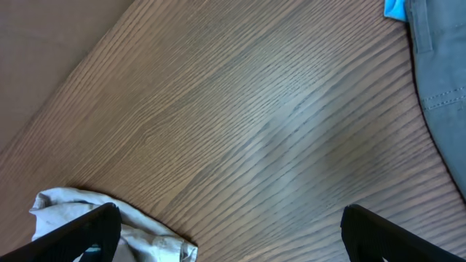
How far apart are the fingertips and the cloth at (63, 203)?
15.3 in
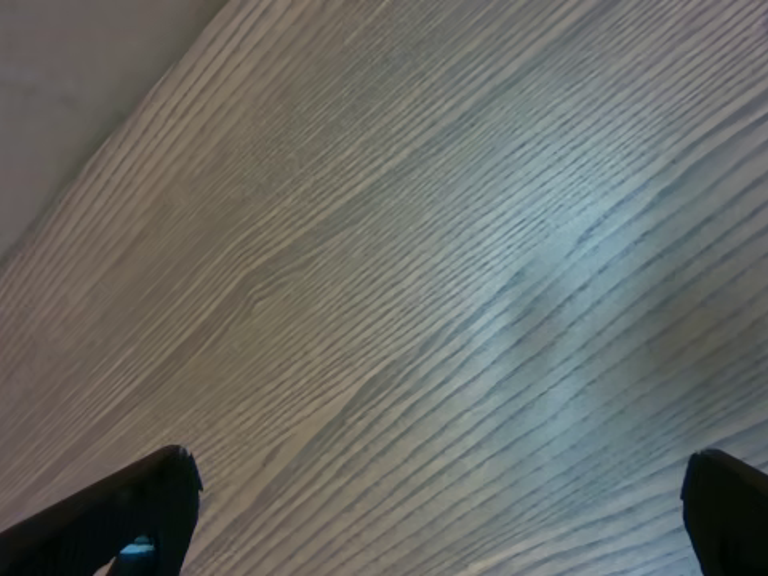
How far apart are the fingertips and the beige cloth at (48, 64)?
14.0 in
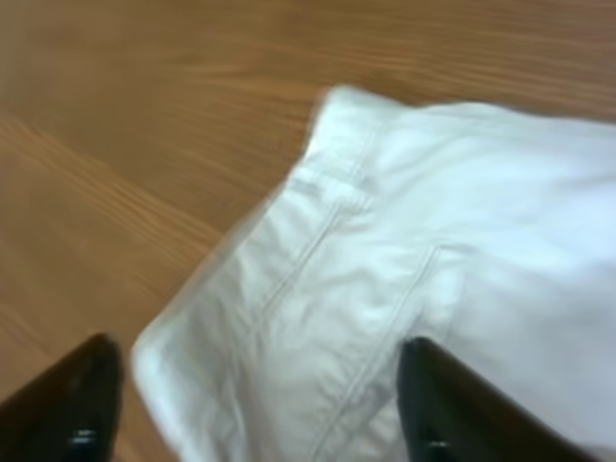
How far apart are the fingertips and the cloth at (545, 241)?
7.5 in
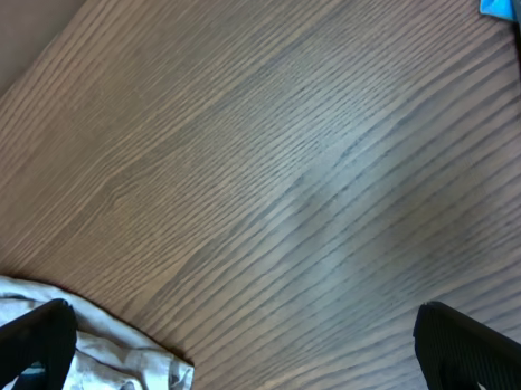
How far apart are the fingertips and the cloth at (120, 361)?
11.4 in
